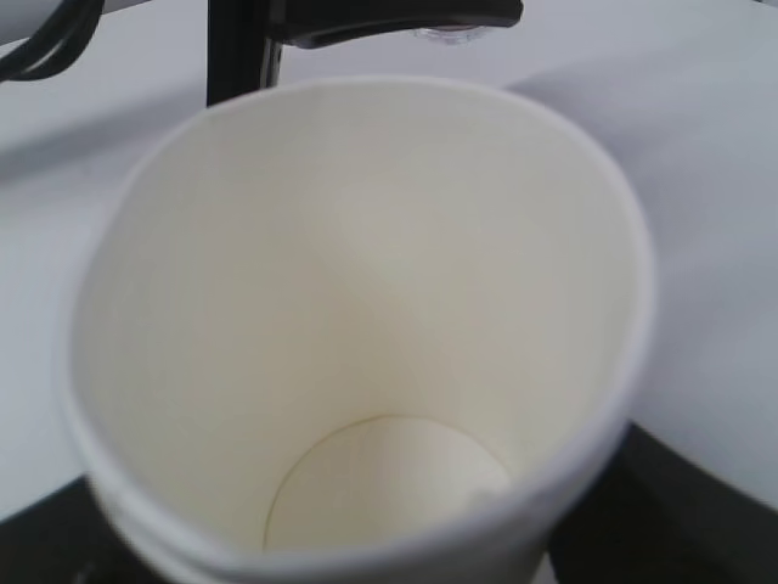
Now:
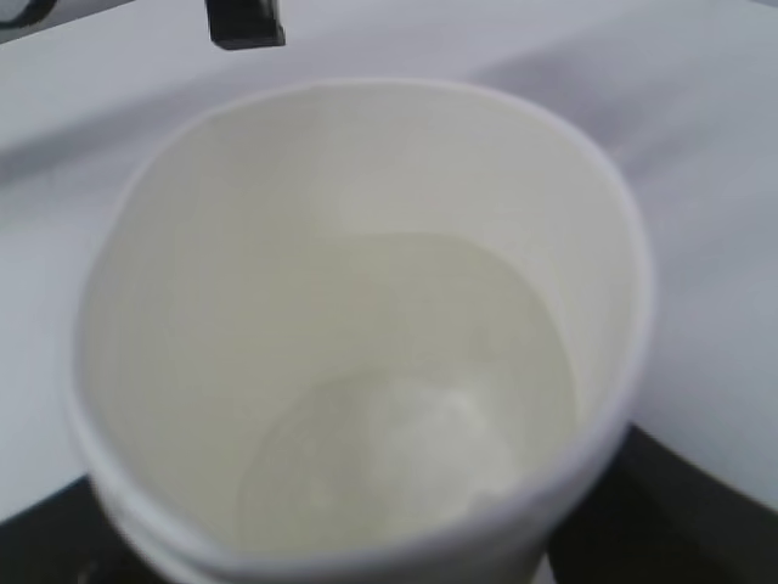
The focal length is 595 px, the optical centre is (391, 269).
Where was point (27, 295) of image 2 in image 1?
[59, 281]
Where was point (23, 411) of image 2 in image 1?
[53, 396]
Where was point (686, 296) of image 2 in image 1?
[720, 308]
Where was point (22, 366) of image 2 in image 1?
[53, 352]
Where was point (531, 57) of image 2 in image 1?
[564, 62]
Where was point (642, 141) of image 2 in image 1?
[677, 150]
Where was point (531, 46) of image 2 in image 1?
[565, 51]
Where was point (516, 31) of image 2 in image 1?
[549, 34]
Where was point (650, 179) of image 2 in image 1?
[685, 188]
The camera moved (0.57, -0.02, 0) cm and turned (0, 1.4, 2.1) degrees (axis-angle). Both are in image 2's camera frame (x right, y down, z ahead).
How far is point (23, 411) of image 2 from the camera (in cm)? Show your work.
In image 1: (53, 396)
Lens distortion: small
Corrected for the turn = (53, 396) rotated by (0, -1.4, -2.1) degrees = (38, 411)
Parallax in x = 38 - 23 = 15 px
Pixels from centre = 38 - 391 = -353 px
Depth = (focal length * move right - pixels from centre * move ahead) / parallax = (595 * 0.57 - (-353) * 0) / 15 = (339.15 - 0) / 15 = 339.15 / 15 = 22.6 cm
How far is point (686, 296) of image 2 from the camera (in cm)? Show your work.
In image 1: (720, 308)
Lens distortion: small
Corrected for the turn = (720, 308) rotated by (0, -1.4, -2.1) degrees = (702, 296)
Parallax in x = 702 - 686 = 16 px
Pixels from centre = 702 - 391 = 311 px
Depth = (focal length * move right - pixels from centre * move ahead) / parallax = (595 * 0.57 - 311 * 0) / 16 = (339.15 - 0) / 16 = 339.15 / 16 = 21.2 cm
